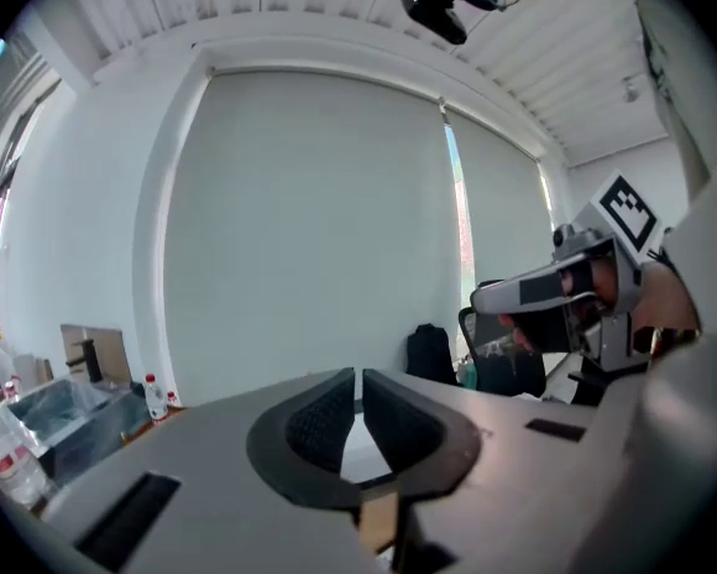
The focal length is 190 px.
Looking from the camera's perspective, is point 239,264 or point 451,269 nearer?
point 239,264

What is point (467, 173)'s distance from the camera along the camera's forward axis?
3.964 feet

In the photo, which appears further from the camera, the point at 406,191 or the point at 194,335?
the point at 406,191

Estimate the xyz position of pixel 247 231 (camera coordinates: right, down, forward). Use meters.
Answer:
(-0.544, -0.266, 0.816)

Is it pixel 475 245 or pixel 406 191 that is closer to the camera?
pixel 406 191

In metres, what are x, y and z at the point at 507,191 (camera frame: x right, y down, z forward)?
(1.417, -0.895, 1.361)

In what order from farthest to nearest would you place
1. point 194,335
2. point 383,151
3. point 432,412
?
1. point 383,151
2. point 194,335
3. point 432,412

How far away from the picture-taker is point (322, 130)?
0.900 metres

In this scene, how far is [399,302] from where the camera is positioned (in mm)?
1066

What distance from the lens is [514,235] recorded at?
4.524 ft

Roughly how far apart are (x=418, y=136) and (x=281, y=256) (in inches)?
49.70

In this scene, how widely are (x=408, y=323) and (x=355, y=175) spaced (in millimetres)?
927

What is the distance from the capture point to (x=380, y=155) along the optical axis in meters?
1.007

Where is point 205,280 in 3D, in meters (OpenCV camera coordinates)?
(-0.737, -0.025, 0.757)

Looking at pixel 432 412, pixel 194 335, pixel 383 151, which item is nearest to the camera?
pixel 432 412

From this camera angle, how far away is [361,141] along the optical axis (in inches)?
38.22

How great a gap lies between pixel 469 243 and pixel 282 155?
52.65 inches

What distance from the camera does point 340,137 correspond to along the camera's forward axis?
934 millimetres

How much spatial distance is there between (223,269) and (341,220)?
647 mm

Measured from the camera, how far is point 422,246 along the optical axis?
1.099 metres

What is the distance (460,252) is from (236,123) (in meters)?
1.664

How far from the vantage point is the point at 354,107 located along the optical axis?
948mm

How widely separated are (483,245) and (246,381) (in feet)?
5.812
